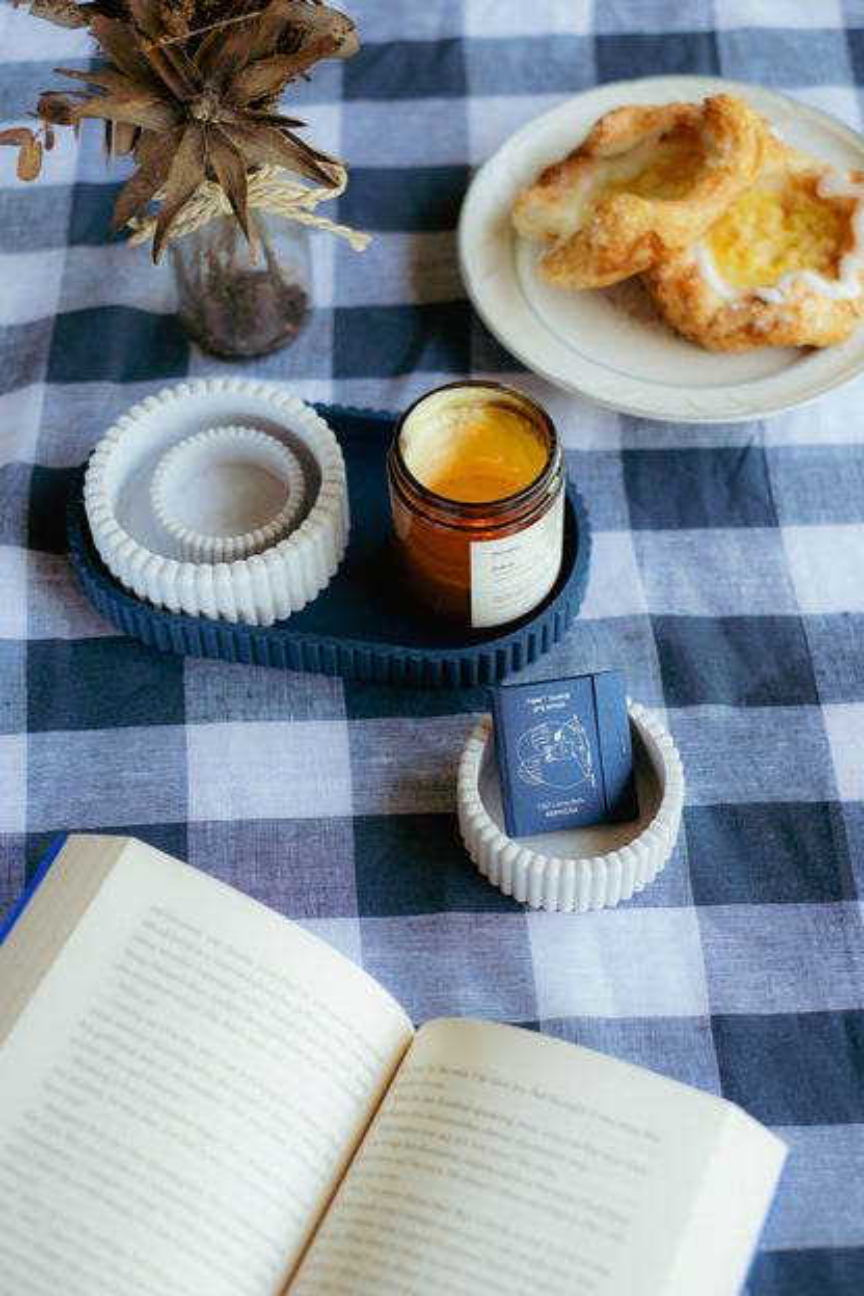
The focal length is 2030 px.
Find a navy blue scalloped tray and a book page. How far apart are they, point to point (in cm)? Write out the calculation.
Navy blue scalloped tray: pixel (354, 597), depth: about 84.9 cm
Book page: pixel (524, 1178), depth: about 67.0 cm
Gap across the image: about 20.6 cm
Depth gap = 84.9 - 67.0 = 17.9 cm
Distance = sqrt(gap across the image^2 + depth gap^2) = sqrt(20.6^2 + 17.9^2) = 27.3 cm
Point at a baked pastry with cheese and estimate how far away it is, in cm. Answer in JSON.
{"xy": [640, 187], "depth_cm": 91.5}
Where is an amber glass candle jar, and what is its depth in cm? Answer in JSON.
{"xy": [478, 503], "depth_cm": 76.4}
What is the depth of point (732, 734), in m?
0.829
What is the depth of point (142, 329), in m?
0.948
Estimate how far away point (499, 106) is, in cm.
102.2
